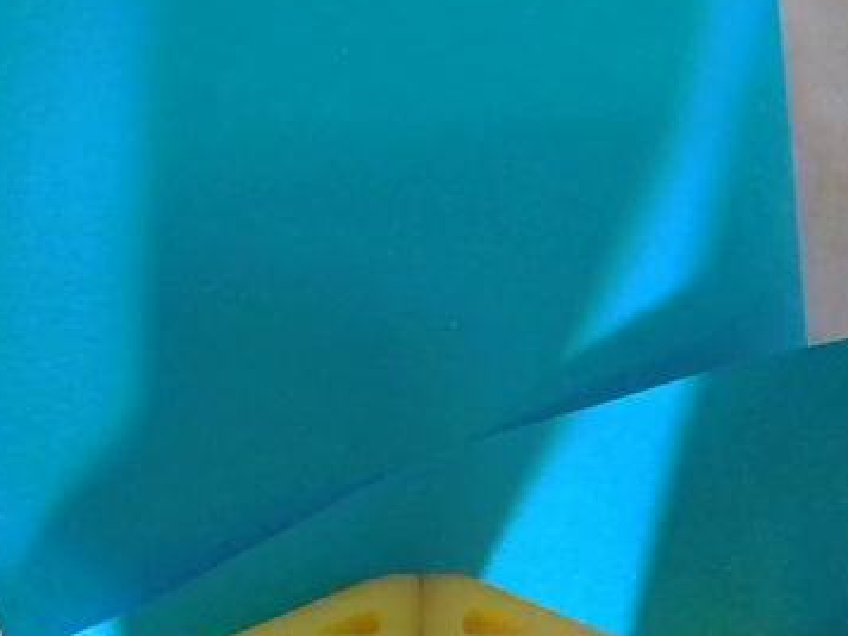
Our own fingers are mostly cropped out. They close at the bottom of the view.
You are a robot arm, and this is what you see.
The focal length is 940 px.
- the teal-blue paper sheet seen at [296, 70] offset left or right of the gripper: 1 centimetre left.
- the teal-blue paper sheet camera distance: 8 centimetres.
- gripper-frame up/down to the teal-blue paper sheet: 5 centimetres up.
